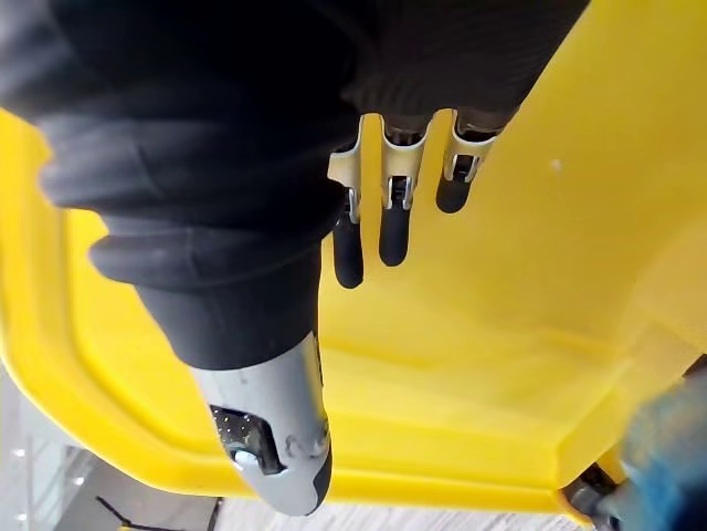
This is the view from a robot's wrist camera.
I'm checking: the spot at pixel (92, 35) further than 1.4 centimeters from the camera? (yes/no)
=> yes
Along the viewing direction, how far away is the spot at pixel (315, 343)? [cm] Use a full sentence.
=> The depth of the spot at pixel (315, 343) is 7 centimeters.
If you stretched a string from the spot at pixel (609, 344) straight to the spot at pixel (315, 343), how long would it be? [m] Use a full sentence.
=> The spot at pixel (609, 344) and the spot at pixel (315, 343) are 0.22 meters apart.
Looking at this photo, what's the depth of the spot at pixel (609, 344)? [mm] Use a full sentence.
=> The spot at pixel (609, 344) appears at a camera distance of 211 millimeters.
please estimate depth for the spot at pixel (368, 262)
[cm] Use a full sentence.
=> The depth of the spot at pixel (368, 262) is 16 centimeters.
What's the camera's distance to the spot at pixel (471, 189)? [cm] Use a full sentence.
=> The camera is separated from the spot at pixel (471, 189) by 15 centimeters.
